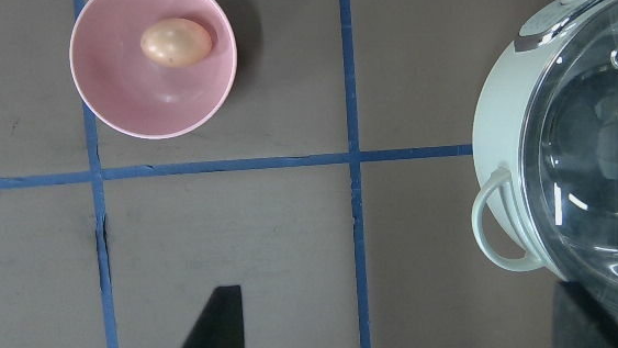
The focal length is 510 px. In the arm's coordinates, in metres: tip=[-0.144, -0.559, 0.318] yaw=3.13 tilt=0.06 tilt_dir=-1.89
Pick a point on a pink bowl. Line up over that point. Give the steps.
Pink bowl: at (143, 99)
Where the gripper would land: (362, 155)
Gap right in the image ≈ -0.195 m
Gap up in the image ≈ 0.056 m
Image right, in the arm's axes = (cos(yaw), sin(yaw)) = (cos(3.13), sin(3.13)) = (-1.000, 0.012)
Image up, in the arm's axes = (-sin(yaw), cos(yaw)) = (-0.012, -1.000)
Move = gap right × image right + gap up × image up = -0.195 × (-1.000, 0.012) + 0.056 × (-0.012, -1.000) = (0.194, -0.058) m
Goal = tip + move = (-0.144, -0.559) + (0.194, -0.058) = (0.050, -0.617) m
Distance to move = √(0.194² + (-0.058)²) = 0.202 m
Lined up before the move (within 0.02 m)? 0.202 ≥ 0.02, so no
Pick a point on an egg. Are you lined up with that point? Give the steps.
Egg: at (173, 42)
Where the gripper would land: (362, 155)
Gap right in the image ≈ -0.158 m
Gap up in the image ≈ 0.104 m
Image right, in the arm's axes = (cos(yaw), sin(yaw)) = (cos(3.13), sin(3.13)) = (-1.000, 0.012)
Image up, in the arm's axes = (-sin(yaw), cos(yaw)) = (-0.012, -1.000)
Move = gap right × image right + gap up × image up = -0.158 × (-1.000, 0.012) + 0.104 × (-0.012, -1.000) = (0.157, -0.106) m
Goal = tip + move = (-0.144, -0.559) + (0.157, -0.106) = (0.013, -0.665) m
Distance to move = √(0.157² + (-0.106)²) = 0.189 m
Lined up (within 0.02 m)? 0.189 ≥ 0.02, so no
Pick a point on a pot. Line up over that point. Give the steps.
Pot: at (588, 122)
Where the gripper would land: (362, 155)
Gap right in the image ≈ 0.190 m
Gap up in the image ≈ 0.033 m
Image right, in the arm's axes = (cos(yaw), sin(yaw)) = (cos(3.13), sin(3.13)) = (-1.000, 0.012)
Image up, in the arm's axes = (-sin(yaw), cos(yaw)) = (-0.012, -1.000)
Move = gap right × image right + gap up × image up = 0.190 × (-1.000, 0.012) + 0.033 × (-0.012, -1.000) = (-0.190, -0.031) m
Goal = tip + move = (-0.144, -0.559) + (-0.190, -0.031) = (-0.334, -0.590) m
Distance to move = √((-0.190)² + (-0.031)²) = 0.193 m
Lined up before the move (within 0.02 m)? 0.193 ≥ 0.02, so no
